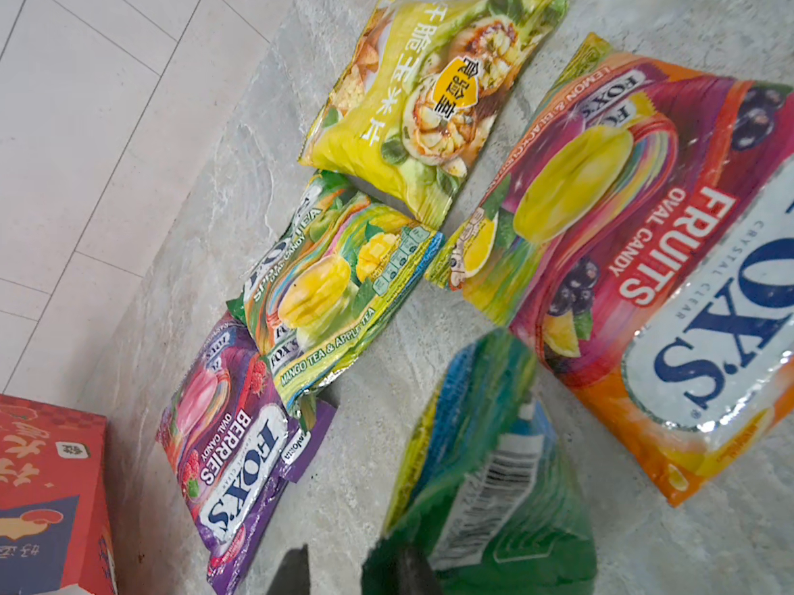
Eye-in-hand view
Splitting the image down the middle and listing items per half, on which half's list, left or right, does the purple packet @ (237, 446) not appear? Answer: right
Suppose someone nudged the purple packet @ (237, 446) farther from the gripper. In the camera's view, would it shift left or right? Answer: left
